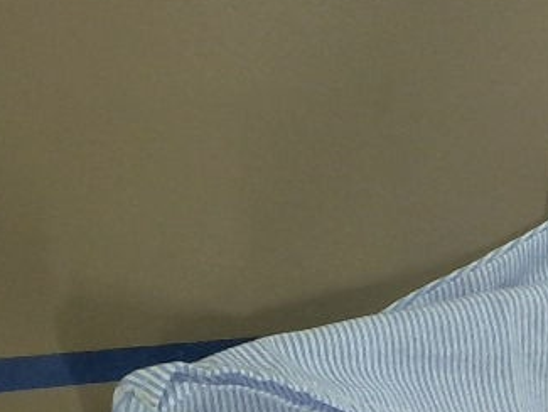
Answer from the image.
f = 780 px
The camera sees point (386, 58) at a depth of 0.287 m.
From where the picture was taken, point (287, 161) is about 0.268 m away.
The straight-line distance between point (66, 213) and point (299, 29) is 0.103 m.
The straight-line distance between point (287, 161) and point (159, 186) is 0.046 m.
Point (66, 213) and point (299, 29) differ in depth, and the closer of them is point (66, 213).
